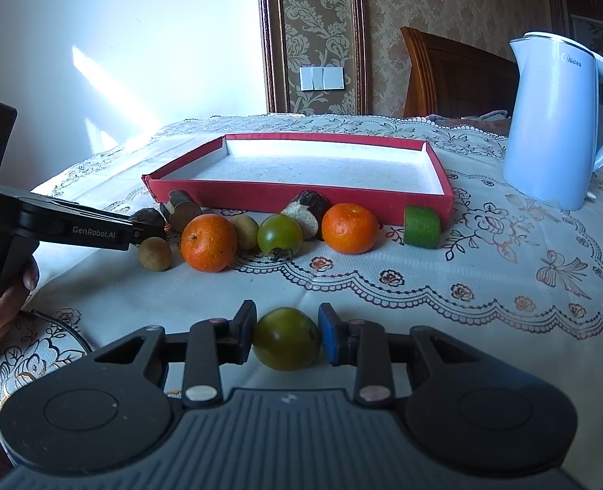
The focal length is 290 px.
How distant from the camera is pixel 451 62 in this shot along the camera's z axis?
3.532 feet

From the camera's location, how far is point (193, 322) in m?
0.17

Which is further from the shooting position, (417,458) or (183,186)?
(183,186)

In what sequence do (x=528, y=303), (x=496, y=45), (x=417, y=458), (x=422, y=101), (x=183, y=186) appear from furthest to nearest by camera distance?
(x=496, y=45) → (x=422, y=101) → (x=183, y=186) → (x=528, y=303) → (x=417, y=458)

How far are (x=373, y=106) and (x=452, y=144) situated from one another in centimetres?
76.5

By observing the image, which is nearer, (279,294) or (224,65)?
(279,294)

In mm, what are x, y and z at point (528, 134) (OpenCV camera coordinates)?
(310, -145, 293)

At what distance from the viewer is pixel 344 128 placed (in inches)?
23.22

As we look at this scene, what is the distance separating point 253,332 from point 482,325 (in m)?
0.14

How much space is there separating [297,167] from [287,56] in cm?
74.2

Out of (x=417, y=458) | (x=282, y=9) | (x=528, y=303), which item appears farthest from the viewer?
(x=282, y=9)

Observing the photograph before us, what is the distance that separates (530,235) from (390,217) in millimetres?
156

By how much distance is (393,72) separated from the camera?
1106mm

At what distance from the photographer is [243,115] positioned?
98.0cm

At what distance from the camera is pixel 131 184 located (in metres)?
0.39

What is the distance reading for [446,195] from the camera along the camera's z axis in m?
0.24

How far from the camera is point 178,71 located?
83.8cm

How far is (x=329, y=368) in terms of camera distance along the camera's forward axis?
140 mm

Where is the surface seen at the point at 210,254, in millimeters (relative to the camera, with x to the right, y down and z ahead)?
(-63, 7, 199)

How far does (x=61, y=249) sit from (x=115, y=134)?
847 millimetres

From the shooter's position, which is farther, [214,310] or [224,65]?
[224,65]

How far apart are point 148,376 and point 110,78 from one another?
111.5 cm

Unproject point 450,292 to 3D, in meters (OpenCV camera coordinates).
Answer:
(0.103, 0.033, 0.185)
